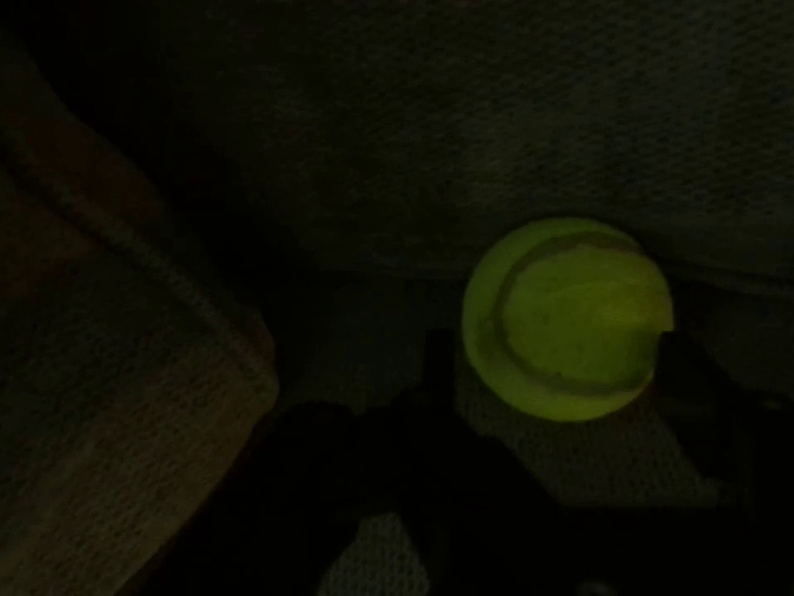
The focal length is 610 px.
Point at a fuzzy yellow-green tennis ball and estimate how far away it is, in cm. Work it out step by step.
Pixel: (568, 308)
Opposite edges: (525, 411), (604, 225)
Span in the image = sqrt((604 - 525)**2 + (411 - 225)**2) = 202 px
True span ~ 5.9 cm
Depth = focal length * true span / span in the image = 610 * 5.9 / 202 = 17.8 cm
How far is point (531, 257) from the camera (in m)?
0.173
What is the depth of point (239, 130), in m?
0.191
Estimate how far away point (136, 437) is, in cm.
17.4
